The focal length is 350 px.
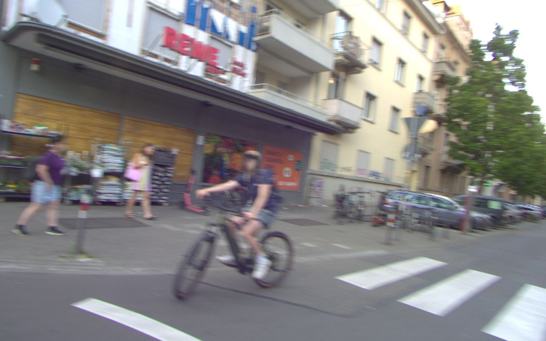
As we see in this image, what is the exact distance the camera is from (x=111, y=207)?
8.55m

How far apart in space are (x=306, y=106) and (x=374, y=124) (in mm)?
8714

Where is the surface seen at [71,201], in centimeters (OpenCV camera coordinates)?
(-502, 73, 833)

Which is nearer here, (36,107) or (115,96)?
(36,107)

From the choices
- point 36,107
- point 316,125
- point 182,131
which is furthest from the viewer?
point 316,125

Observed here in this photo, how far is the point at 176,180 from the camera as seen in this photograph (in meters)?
11.4

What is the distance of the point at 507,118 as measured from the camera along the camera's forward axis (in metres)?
23.2

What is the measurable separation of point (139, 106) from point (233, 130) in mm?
3897

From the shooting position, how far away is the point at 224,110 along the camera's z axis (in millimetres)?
12819

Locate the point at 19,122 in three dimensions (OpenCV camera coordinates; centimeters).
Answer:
(-604, -109, 787)

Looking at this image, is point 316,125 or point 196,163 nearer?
point 196,163

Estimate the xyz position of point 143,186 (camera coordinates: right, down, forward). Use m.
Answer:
(-2.96, 0.34, 7.71)

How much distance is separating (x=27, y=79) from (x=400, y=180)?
24.0 m

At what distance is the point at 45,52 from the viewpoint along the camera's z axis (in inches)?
313

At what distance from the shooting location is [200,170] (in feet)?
39.8

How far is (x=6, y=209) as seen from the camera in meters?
6.54

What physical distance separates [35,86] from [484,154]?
2418 centimetres

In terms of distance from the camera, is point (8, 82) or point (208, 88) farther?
point (208, 88)

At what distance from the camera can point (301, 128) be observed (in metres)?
16.0

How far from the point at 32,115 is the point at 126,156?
2.56 metres

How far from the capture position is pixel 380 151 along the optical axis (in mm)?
23448

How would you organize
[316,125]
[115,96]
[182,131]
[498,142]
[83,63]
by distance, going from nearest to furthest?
[83,63], [115,96], [182,131], [316,125], [498,142]

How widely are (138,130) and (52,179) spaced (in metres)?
5.20
